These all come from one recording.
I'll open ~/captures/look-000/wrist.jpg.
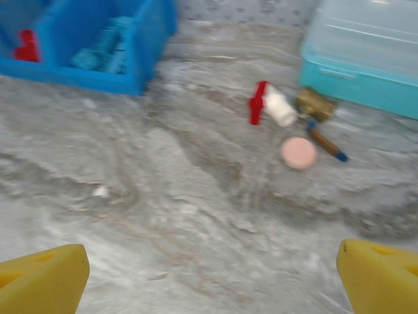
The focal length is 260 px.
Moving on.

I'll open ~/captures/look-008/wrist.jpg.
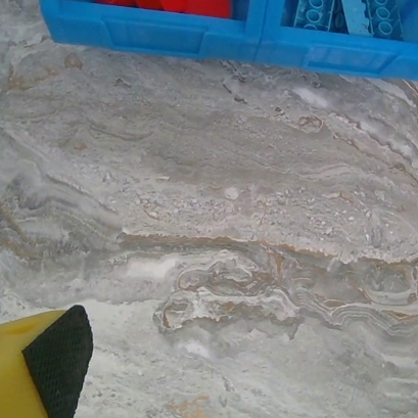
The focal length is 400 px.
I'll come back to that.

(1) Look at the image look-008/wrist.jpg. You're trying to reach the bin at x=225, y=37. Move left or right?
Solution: Left.
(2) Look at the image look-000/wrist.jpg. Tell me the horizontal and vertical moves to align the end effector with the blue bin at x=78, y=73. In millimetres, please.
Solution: Go 214 mm left and 19 mm up.
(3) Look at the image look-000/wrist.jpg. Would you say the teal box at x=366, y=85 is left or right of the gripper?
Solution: That's right.
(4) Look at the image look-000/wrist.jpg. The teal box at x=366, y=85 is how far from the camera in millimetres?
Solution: Roughly 375 mm.
